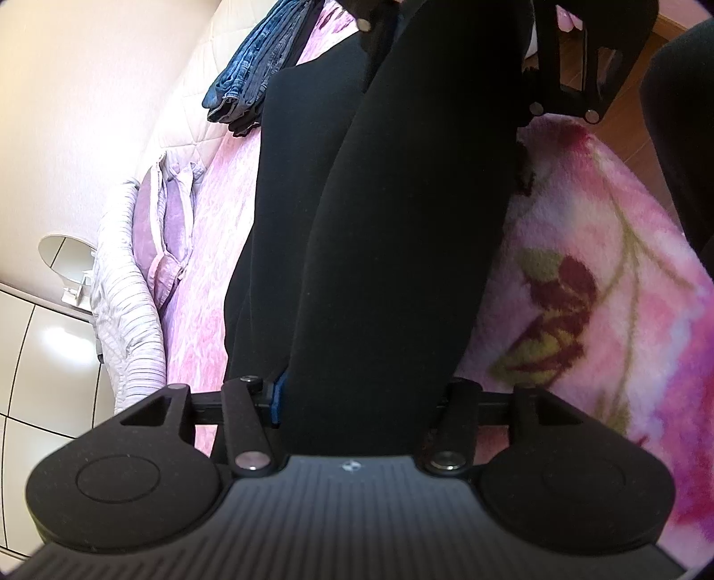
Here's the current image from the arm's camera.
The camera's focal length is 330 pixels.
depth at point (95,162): 1073 millimetres
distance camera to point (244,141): 688 millimetres
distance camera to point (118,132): 1014 millimetres
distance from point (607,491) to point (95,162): 1707 millimetres
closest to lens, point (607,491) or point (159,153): Point (607,491)
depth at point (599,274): 106 millimetres
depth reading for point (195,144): 975 millimetres
